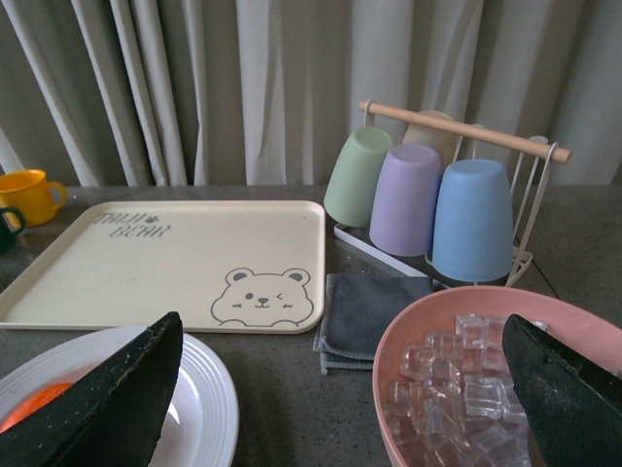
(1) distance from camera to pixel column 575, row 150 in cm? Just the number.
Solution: 64.6
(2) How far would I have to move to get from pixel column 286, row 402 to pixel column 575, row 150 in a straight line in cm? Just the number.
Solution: 63.3
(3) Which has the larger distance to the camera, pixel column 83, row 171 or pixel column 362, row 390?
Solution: pixel column 83, row 171
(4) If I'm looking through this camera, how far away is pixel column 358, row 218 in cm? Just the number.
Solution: 46.4
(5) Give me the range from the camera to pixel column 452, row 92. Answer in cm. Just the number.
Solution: 57.1
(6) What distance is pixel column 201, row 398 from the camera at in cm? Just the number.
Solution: 30.9
